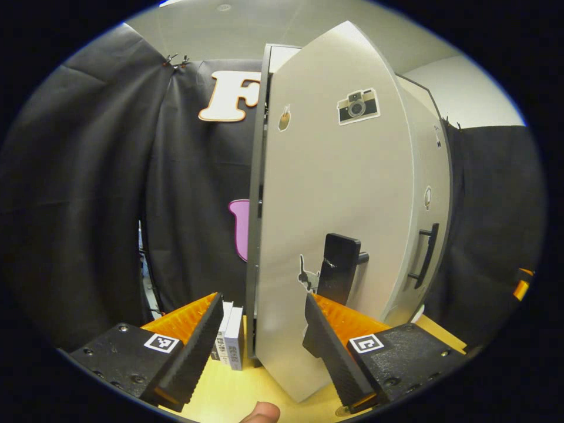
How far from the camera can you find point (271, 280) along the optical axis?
29.9 cm

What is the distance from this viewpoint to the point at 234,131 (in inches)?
25.50

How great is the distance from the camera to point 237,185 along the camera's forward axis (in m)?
0.691

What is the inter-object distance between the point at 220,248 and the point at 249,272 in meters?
0.427

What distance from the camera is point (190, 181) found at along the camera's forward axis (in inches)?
25.77

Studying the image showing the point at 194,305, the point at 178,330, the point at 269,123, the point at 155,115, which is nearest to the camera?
the point at 178,330

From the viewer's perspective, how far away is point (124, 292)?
40.0 cm

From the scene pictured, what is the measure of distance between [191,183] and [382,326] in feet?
2.417

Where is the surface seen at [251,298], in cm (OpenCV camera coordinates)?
(-6.0, 20.1, 34.2)

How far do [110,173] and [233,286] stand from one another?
696 mm

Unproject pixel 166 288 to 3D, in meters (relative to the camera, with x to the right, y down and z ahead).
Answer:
(-0.483, 0.375, 0.624)

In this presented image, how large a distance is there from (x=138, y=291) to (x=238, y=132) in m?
0.799

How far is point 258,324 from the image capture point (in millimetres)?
342

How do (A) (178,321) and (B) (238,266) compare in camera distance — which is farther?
(B) (238,266)

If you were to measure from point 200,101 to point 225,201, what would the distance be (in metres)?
0.503

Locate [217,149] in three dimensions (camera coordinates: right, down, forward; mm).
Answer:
(-242, -273, 656)

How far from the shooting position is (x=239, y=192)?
2.284 ft

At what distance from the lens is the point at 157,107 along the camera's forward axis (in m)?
0.518

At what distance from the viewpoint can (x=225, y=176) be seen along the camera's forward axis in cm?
67.9

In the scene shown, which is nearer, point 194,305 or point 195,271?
point 194,305

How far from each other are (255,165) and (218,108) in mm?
509

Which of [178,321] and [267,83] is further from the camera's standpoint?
[267,83]

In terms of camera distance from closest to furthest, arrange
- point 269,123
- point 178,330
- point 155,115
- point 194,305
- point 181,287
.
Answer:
point 178,330 → point 194,305 → point 269,123 → point 155,115 → point 181,287
